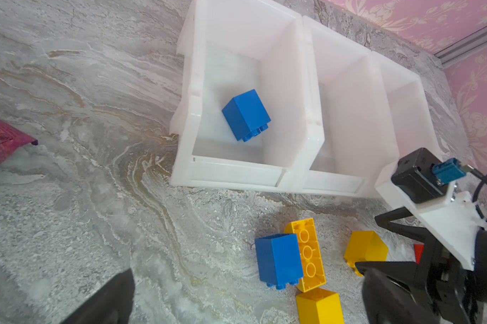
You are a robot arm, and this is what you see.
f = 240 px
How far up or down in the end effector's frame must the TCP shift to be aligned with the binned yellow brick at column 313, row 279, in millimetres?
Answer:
It's 142 mm down in the gripper's frame.
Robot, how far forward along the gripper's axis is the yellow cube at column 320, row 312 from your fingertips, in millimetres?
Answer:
About 76 mm along the axis.
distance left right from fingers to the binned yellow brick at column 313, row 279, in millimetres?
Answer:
My estimate is 69 mm right.
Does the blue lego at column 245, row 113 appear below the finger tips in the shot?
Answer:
No.
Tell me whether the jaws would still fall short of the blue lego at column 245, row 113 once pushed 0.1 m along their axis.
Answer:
yes
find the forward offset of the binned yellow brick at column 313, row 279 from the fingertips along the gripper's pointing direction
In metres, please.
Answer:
0.103 m.
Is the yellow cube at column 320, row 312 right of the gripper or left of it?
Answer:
right
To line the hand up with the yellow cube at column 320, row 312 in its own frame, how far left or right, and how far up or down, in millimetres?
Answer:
It's 70 mm right and 149 mm down.
